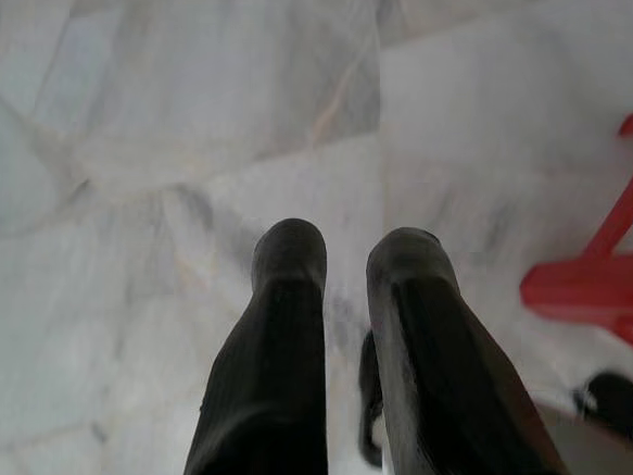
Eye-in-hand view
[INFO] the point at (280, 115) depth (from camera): 68.0 centimetres.
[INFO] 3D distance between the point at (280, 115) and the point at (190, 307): 32.4 centimetres.
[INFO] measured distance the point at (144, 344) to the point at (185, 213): 20.7 centimetres.
